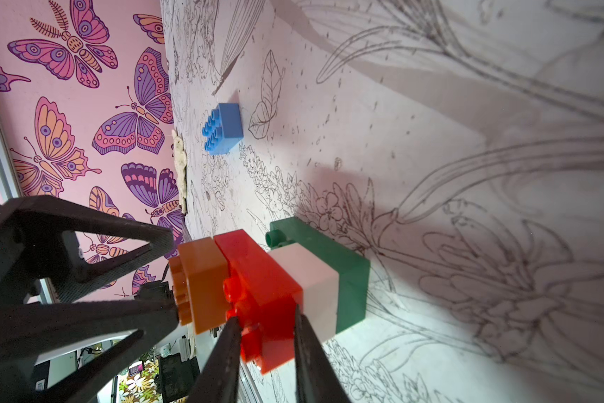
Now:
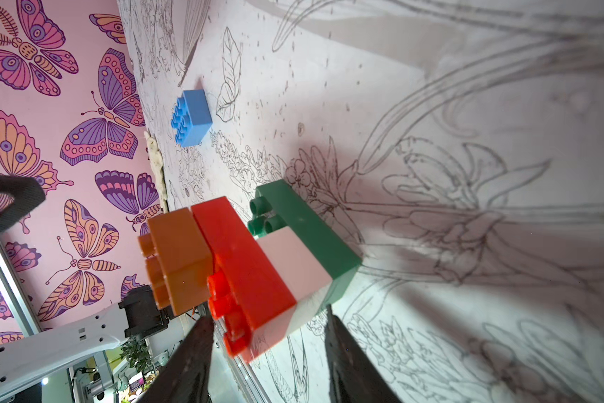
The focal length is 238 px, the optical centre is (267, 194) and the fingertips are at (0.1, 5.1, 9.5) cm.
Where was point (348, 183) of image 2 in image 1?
[384, 229]
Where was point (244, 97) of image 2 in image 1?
[280, 119]
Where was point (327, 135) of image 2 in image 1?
[367, 176]
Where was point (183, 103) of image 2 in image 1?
[217, 115]
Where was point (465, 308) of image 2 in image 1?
[505, 388]
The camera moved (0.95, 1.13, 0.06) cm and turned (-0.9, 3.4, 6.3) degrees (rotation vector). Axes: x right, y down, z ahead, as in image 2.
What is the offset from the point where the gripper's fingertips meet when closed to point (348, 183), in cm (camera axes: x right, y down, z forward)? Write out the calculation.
Same point in image 1: (384, 229)
Lens distortion: small, but non-square pixels can throw off triangulation
Estimated depth ≈ 10.4 cm
Right of the camera = (x - centre x) · depth / focal length = (348 - 267) · 10.4 / 238 = 3.5 cm
Down from the camera = (y - centre y) · depth / focal length = (183 - 194) · 10.4 / 238 = -0.5 cm
From the fingertips = (right, down, depth) - fingertips = (3.5, -0.5, 10.4) - (0.1, 5.1, 9.5) = (3.4, -5.6, 0.9) cm
Is that point where the fingertips would close? no
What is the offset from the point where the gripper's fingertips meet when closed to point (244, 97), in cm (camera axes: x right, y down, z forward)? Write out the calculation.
Same point in image 1: (280, 119)
Lens distortion: small
With the camera's turn undone = (280, 119) rotated by (0.9, -3.4, -6.3) degrees = (257, 115)
Parallax in y = 115 - 97 = 18 px
Pixels from centre = 115 - 194 = -79 px
Depth = (focal length · move down - pixels from centre · move ahead) / parallax = (238 · 1.13 - (-79) · 0.06) / 18 = (268.94 - (-4.74)) / 18 = 273.68 / 18 = 15.2 cm
Right of the camera ≈ -1.5 cm
Down from the camera ≈ -5.8 cm
From the fingertips = (right, down, depth) - fingertips = (-1.5, -5.8, 15.2) - (0.1, 5.1, 9.5) = (-1.6, -10.9, 5.7) cm
Is that point where the fingertips would close? no
